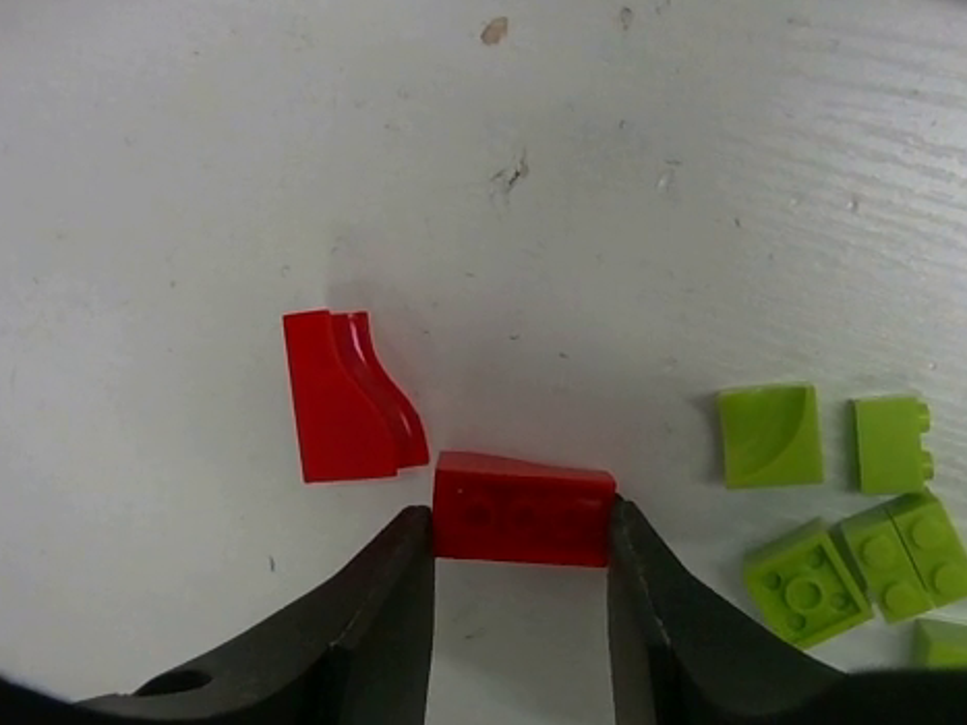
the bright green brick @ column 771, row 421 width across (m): 0.016
